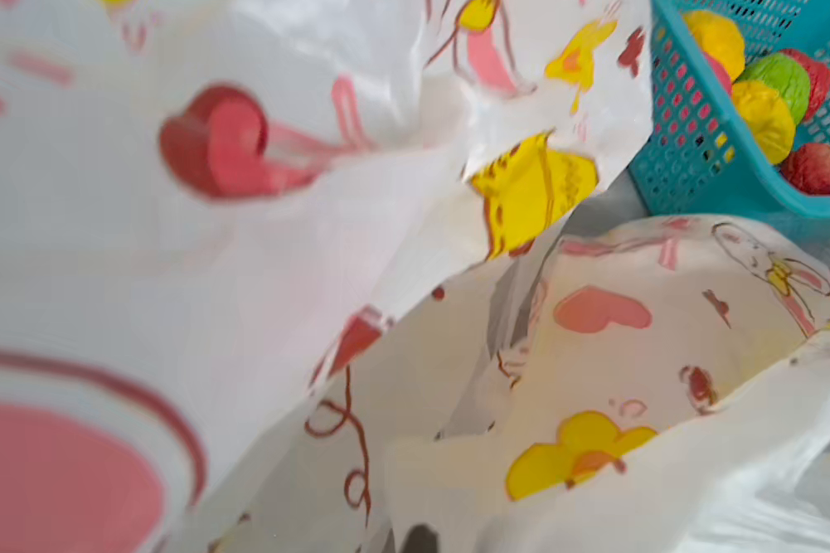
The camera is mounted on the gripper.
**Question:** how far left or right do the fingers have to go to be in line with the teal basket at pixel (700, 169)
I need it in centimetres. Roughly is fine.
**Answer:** 15 cm right

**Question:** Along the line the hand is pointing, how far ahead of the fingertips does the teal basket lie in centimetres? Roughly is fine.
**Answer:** 27 cm

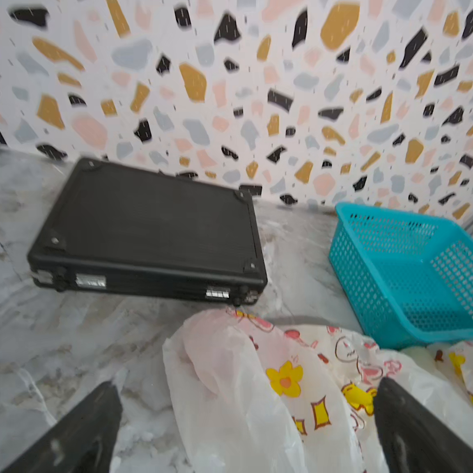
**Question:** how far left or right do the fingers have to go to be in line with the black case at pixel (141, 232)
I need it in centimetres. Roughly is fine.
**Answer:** 14 cm left

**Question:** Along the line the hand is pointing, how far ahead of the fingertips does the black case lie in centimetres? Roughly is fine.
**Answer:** 27 cm

